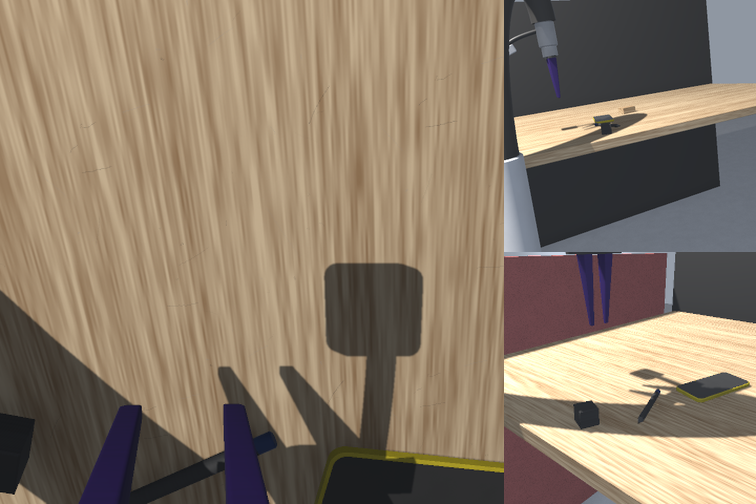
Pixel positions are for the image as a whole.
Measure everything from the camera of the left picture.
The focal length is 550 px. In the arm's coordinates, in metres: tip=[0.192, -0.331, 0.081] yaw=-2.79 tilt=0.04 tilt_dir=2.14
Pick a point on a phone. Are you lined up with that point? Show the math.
Phone: pixel (426, 480)
Spot straight below the gripper: (190, 261)
Gap right in the picture ≈ 0.143 m
Gap up in the picture ≈ -0.147 m
Picture right, in the arm's axes = (cos(yaw), sin(yaw)) = (cos(-2.79), sin(-2.79)) = (-0.939, -0.344)
Picture up, in the arm's axes = (-sin(yaw), cos(yaw)) = (0.344, -0.939)
Move = gap right × picture right + gap up × picture up = 0.143 × (-0.939, -0.344) + (-0.147) × (0.344, -0.939) = (-0.185, 0.089) m
Goal = tip + move = (0.192, -0.331) + (-0.185, 0.089) = (0.007, -0.242) m
Length of the move = √((-0.185)² + 0.089²) = 0.205 m
Lined up (within 0.02 m)? 0.205 ≥ 0.02, so no
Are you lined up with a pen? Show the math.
Pen: pixel (194, 472)
Spot straight below the gripper: (190, 261)
Gap right in the picture ≈ 0.000 m
Gap up in the picture ≈ -0.137 m
Picture right, in the arm's axes = (cos(yaw), sin(yaw)) = (cos(-2.79), sin(-2.79)) = (-0.939, -0.344)
Picture up, in the arm's axes = (-sin(yaw), cos(yaw)) = (0.344, -0.939)
Move = gap right × picture right + gap up × picture up = 0.000 × (-0.939, -0.344) + (-0.137) × (0.344, -0.939) = (-0.047, 0.129) m
Goal = tip + move = (0.192, -0.331) + (-0.047, 0.129) = (0.145, -0.202) m
Length of the move = √((-0.047)² + 0.129²) = 0.137 m
Lined up (within 0.02 m)? 0.137 ≥ 0.02, so no
